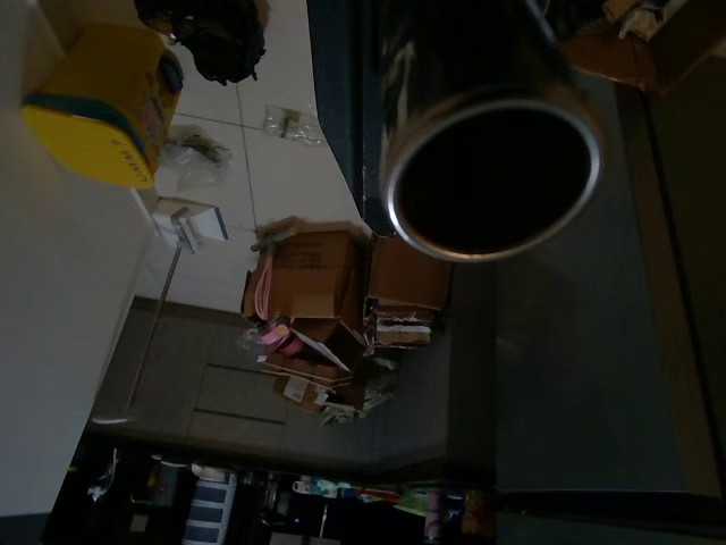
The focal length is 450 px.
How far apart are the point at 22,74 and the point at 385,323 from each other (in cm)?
107.6

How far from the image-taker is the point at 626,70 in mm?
768

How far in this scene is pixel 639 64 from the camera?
0.787 metres

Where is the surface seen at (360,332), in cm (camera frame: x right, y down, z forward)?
(-0.5, 16.4, 150.1)

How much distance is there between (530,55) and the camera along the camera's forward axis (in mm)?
76

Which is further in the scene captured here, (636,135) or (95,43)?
(95,43)

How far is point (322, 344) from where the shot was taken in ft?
4.718

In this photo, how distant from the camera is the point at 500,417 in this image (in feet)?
2.980

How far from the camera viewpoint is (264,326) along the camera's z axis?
1528 millimetres

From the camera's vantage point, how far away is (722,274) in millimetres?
633

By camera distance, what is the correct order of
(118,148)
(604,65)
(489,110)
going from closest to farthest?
(489,110) < (604,65) < (118,148)

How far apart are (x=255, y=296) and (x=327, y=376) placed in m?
0.369

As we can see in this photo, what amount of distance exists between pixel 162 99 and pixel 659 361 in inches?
43.85

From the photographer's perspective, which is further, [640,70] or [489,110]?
[640,70]

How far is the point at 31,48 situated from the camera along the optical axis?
910mm

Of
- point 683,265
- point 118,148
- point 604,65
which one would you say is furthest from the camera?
point 118,148

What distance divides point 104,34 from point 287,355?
3.533 ft

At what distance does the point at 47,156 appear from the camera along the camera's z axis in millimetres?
1036

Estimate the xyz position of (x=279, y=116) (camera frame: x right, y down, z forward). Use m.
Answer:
(-0.210, -0.426, 1.143)

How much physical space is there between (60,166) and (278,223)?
2.210ft

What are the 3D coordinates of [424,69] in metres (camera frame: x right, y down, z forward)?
(0.011, -0.038, 0.080)

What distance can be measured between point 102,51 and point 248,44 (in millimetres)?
321

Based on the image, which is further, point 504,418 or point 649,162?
point 504,418
